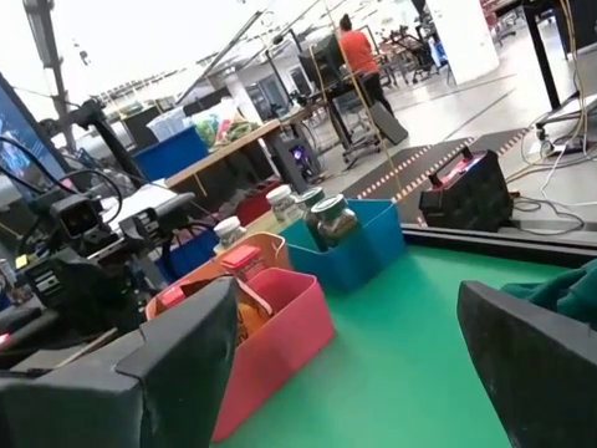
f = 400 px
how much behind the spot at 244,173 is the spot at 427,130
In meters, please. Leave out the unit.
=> 1.08
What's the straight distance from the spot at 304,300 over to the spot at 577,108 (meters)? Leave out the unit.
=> 3.08
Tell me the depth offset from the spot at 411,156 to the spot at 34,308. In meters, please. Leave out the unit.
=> -3.03
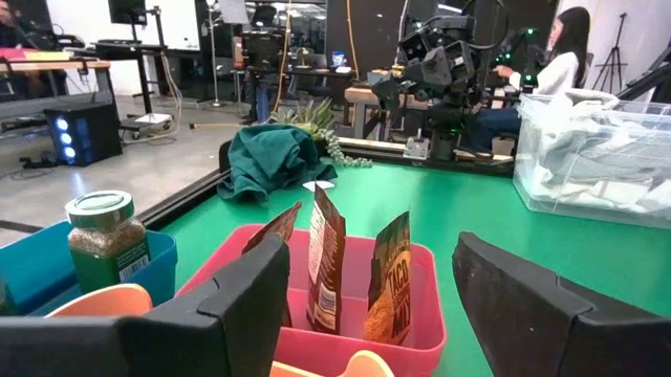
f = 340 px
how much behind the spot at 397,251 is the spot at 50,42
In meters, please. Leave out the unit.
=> 2.67
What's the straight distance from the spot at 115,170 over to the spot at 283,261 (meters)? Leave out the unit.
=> 3.14
